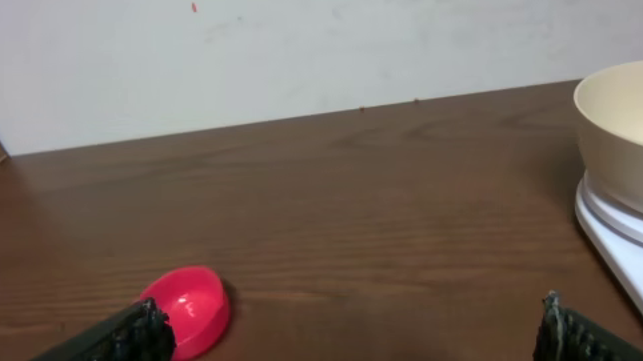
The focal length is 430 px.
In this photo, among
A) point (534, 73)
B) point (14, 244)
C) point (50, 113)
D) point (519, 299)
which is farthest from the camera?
point (50, 113)

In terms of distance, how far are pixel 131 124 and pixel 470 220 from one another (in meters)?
0.500

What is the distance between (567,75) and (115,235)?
22.99 inches

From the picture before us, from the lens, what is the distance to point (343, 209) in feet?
1.348

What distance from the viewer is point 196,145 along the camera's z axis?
0.595 meters

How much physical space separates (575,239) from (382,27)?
0.350m

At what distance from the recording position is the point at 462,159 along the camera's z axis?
449 mm

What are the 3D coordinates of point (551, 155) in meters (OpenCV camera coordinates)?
(0.235, -0.026, 0.423)

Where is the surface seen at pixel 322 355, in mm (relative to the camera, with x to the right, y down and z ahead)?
(1, 113, 281)

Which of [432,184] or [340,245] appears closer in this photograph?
[340,245]

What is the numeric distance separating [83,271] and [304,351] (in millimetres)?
237

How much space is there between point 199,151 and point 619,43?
57.0 cm

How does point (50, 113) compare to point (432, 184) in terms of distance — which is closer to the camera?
point (432, 184)

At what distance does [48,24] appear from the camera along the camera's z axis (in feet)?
1.888

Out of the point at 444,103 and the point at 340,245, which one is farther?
the point at 444,103

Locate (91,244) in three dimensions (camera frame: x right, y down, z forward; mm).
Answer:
(-222, 62, 439)

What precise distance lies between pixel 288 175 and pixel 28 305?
0.257m

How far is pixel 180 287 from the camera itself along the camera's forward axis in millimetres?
320

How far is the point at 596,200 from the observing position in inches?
11.66

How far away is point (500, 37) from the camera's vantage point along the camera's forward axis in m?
0.541

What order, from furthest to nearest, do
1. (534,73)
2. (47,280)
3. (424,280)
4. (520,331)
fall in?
(534,73) → (47,280) → (424,280) → (520,331)

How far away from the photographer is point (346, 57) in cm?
56.9

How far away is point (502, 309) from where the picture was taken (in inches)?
11.06
